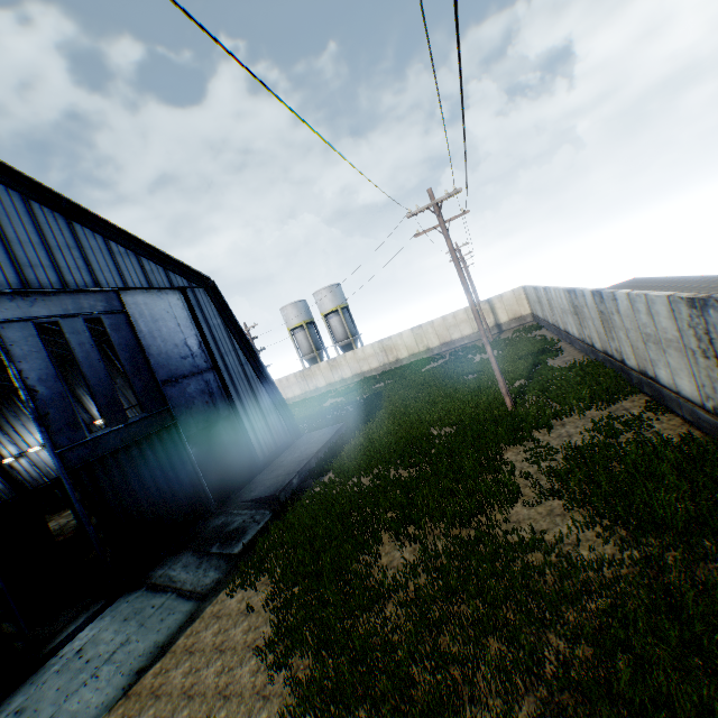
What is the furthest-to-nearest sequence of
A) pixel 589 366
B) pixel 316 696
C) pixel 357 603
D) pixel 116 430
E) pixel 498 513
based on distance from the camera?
1. pixel 589 366
2. pixel 116 430
3. pixel 498 513
4. pixel 357 603
5. pixel 316 696

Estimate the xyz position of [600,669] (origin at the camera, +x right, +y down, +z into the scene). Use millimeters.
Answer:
(3451, 4428, 5125)

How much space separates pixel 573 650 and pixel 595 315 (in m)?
13.0

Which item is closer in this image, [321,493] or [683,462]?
[683,462]

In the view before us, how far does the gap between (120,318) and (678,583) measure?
60.3ft

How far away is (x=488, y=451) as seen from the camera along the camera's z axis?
39.6ft

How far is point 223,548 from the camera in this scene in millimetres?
12828

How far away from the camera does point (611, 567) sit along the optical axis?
260 inches

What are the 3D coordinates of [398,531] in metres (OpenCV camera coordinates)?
(1.08, 4.68, 9.75)

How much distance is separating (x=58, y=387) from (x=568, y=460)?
1617 cm

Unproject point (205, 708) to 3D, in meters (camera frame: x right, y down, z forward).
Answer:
(-3.01, 6.87, 7.06)

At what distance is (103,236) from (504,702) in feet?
64.7

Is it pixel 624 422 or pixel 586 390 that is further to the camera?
pixel 586 390

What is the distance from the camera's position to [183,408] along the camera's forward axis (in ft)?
53.9

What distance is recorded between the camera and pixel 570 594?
6238 millimetres

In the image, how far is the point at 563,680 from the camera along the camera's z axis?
488 centimetres

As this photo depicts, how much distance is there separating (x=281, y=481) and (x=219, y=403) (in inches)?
211

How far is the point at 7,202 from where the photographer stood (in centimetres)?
1271

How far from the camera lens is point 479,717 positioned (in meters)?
5.13

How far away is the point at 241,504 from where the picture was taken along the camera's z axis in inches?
618

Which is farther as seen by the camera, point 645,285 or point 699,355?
point 645,285

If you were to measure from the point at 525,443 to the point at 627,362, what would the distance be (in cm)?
482

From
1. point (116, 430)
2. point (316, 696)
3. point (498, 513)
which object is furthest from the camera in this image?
point (116, 430)
